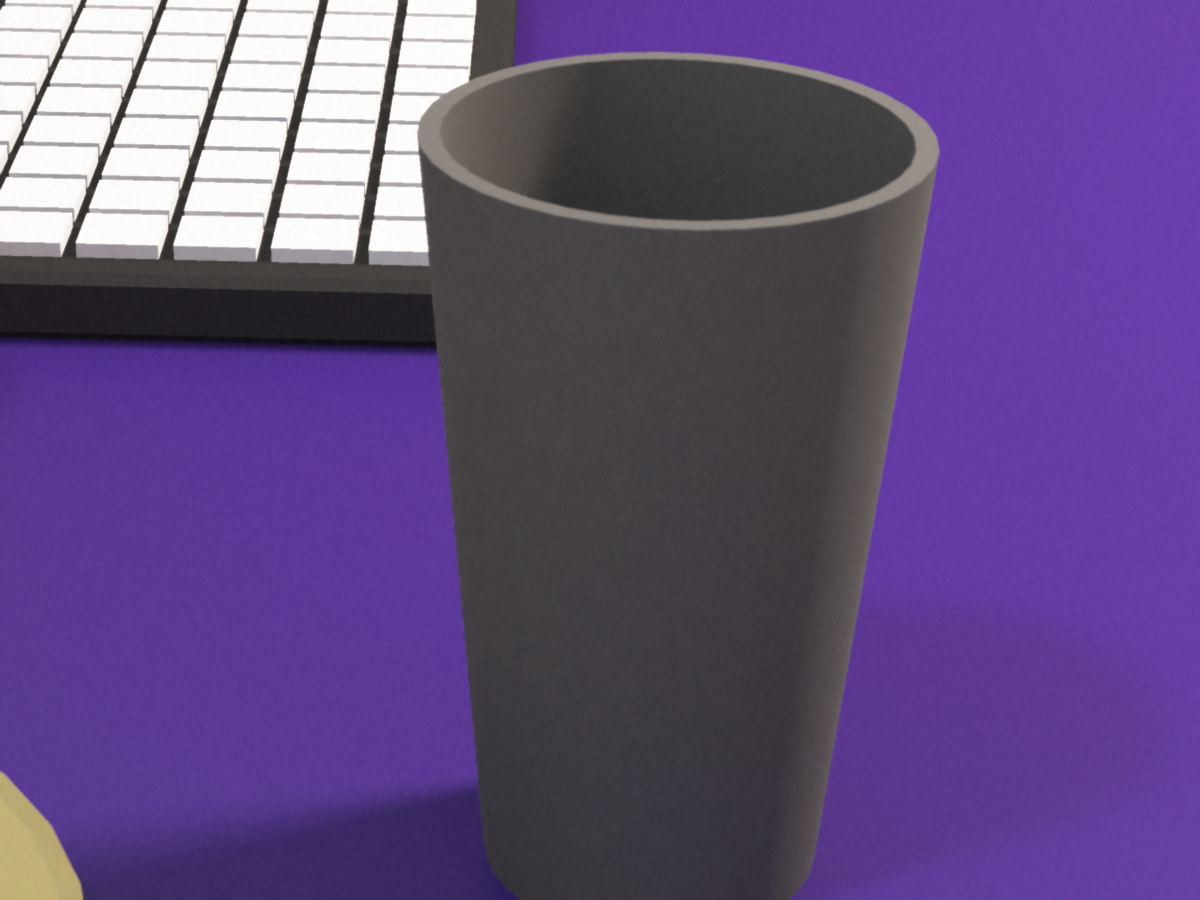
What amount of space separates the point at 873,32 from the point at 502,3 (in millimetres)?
99

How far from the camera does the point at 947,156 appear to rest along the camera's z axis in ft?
2.440

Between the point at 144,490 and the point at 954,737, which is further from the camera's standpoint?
the point at 144,490

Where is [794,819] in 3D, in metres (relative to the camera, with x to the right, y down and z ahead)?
(0.027, 0.051, 0.454)

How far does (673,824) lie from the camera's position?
443mm

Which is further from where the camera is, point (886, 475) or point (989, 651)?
point (886, 475)

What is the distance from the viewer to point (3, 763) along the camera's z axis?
0.490m

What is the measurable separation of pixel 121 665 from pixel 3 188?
6.81 inches

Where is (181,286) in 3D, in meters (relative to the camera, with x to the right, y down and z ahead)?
(-0.081, -0.032, 0.629)

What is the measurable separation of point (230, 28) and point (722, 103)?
1.083 feet

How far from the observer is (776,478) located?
0.419m

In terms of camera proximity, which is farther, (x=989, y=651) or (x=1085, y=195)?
(x=1085, y=195)

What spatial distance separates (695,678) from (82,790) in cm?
10.6

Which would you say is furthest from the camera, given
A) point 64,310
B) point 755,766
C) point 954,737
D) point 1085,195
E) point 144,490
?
point 1085,195

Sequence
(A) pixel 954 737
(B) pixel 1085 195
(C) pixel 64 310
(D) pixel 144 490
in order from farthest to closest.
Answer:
(B) pixel 1085 195
(C) pixel 64 310
(D) pixel 144 490
(A) pixel 954 737

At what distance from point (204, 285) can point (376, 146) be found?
0.082m

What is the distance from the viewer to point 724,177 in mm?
461

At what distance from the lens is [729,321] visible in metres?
0.404

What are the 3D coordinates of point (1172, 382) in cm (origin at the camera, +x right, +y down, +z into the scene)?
(11.1, -1.3, 63.1)

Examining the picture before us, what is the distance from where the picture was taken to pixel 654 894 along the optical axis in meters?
0.449

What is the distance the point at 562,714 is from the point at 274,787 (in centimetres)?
6.7

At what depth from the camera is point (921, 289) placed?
2.201ft

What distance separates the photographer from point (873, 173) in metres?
0.444
